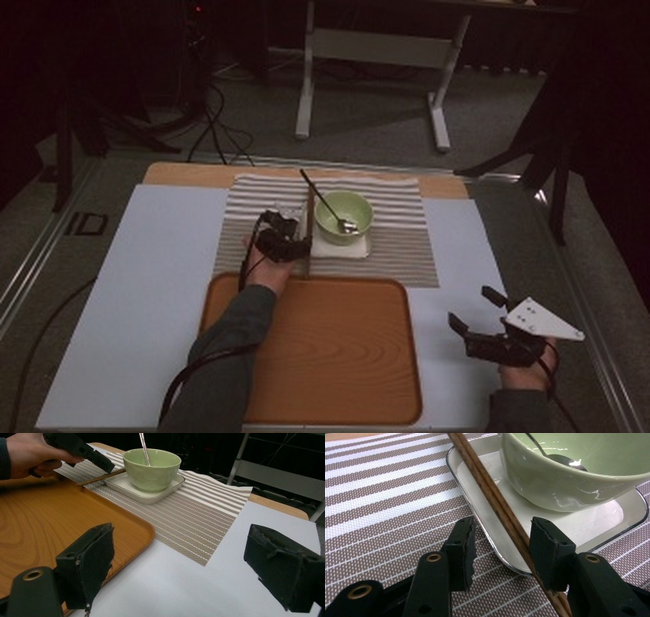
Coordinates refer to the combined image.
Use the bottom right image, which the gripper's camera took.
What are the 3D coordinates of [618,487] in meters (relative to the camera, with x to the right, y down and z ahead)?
(0.075, -0.022, 0.095)

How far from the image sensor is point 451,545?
0.242 feet

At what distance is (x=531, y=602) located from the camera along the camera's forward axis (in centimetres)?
11.6

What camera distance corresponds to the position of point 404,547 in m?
0.129

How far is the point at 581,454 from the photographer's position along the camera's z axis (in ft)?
0.550

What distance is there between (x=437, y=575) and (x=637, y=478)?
0.112m

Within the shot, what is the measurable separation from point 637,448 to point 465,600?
6.81 inches

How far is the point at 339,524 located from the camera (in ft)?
0.442

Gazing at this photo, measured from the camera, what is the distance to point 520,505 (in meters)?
0.157

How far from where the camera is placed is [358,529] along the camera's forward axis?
0.134 metres

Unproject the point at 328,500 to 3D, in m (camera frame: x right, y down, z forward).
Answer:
(-0.140, -0.021, 0.145)

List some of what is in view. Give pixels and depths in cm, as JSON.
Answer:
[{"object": "metal spoon", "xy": [562, 457], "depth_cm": 16.0}, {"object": "small white square dish", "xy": [593, 525], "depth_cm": 15.3}, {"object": "green bowl", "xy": [570, 479], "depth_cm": 9.3}, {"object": "striped placemat", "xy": [383, 510], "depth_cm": 14.5}]

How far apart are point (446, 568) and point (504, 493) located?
0.115 meters

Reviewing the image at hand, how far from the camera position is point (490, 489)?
4.79 inches

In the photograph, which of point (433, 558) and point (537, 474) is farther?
point (537, 474)

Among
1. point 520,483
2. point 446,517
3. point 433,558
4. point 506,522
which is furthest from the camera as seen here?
point 446,517

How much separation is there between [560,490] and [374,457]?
0.621 feet

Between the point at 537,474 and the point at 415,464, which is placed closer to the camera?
the point at 537,474
